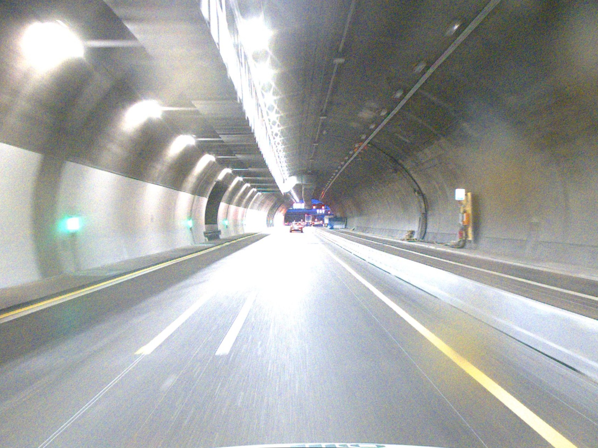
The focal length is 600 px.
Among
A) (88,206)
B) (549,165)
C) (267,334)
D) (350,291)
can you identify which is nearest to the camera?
(267,334)

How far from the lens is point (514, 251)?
90.8ft

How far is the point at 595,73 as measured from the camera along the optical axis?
17.0 metres

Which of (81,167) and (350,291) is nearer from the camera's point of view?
(350,291)

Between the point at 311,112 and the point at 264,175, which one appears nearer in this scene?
the point at 311,112

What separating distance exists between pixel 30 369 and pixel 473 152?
90.4 ft

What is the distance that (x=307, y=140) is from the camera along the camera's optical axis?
51331 mm

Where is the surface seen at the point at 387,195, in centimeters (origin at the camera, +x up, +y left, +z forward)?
(283, -928, 6307)

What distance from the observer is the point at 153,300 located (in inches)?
455

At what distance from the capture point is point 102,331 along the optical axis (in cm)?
840

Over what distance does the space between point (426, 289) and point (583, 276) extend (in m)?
7.02

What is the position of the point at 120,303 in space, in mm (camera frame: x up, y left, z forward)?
(-1398, 3282, 11144)

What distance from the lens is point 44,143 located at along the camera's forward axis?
14.8 meters

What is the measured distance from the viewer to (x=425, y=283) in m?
13.7

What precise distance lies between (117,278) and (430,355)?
11.1 m

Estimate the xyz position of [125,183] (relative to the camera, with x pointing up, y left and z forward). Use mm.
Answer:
(1437, 6432, 22448)

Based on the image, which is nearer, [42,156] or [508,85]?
[42,156]

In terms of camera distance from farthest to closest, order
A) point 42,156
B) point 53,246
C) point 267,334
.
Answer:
point 53,246
point 42,156
point 267,334

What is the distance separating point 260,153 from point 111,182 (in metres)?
13.9

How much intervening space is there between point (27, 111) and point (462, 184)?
27.3 metres

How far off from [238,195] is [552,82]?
44.8 meters

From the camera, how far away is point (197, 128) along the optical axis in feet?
81.8

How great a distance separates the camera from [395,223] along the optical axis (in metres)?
61.6
